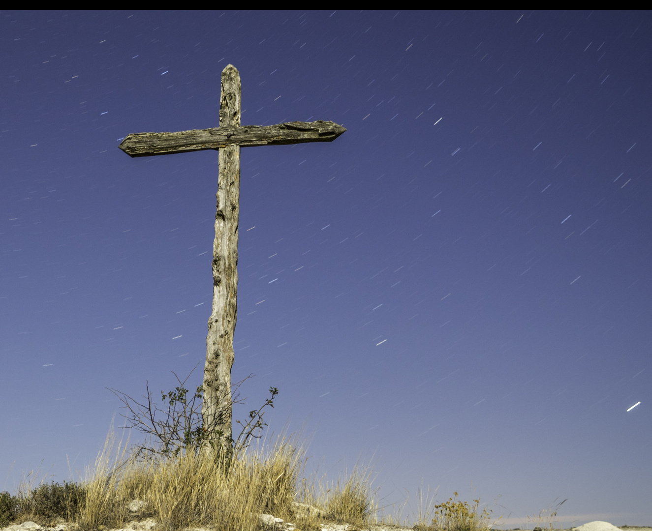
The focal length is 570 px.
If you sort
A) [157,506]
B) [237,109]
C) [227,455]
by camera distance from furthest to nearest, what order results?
[237,109] → [227,455] → [157,506]

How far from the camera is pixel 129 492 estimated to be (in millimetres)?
6781

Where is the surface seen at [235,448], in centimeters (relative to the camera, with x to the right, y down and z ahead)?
(-118, 240, 748)

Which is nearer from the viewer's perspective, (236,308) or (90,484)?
(90,484)

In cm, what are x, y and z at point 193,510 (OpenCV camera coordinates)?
(-148, 272, 635)

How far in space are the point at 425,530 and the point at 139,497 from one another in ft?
11.6

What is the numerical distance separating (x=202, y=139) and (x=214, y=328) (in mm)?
2970

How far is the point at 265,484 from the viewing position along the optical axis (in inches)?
275

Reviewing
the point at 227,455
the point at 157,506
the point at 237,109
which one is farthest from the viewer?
the point at 237,109

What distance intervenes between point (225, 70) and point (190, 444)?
566cm

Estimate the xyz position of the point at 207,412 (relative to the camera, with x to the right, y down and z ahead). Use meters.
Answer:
(-1.57, 1.96, 7.59)

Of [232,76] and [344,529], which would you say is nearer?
[344,529]

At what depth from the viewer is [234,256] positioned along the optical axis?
27.0 feet

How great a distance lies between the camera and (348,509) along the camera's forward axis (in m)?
7.18

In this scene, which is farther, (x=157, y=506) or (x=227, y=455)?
(x=227, y=455)

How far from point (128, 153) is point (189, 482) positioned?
5.26 meters

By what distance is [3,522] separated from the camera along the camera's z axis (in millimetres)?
6227

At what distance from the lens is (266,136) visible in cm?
876

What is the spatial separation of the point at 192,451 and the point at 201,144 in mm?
4543

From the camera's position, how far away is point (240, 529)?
6.00 metres

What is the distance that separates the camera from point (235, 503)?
617cm

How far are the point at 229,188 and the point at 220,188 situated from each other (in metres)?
0.13

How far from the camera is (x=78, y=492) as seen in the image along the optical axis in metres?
6.69
